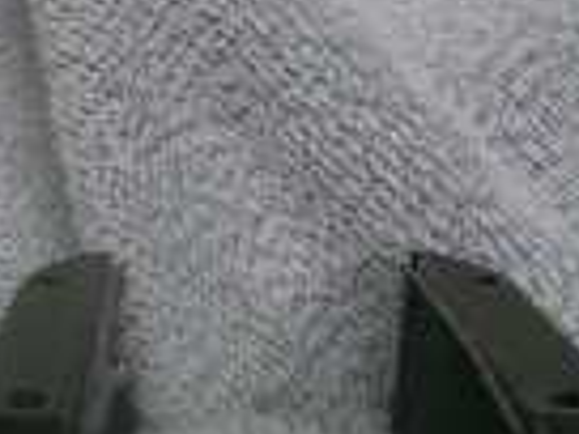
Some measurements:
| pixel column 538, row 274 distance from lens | 4.6 in |
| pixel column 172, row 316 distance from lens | 4.6 in |
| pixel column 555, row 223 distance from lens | 4.8 in |
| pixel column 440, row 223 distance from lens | 4.6 in |
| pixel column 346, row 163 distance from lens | 4.7 in |
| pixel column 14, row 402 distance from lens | 3.0 in |
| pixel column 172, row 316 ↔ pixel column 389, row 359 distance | 1.1 in |
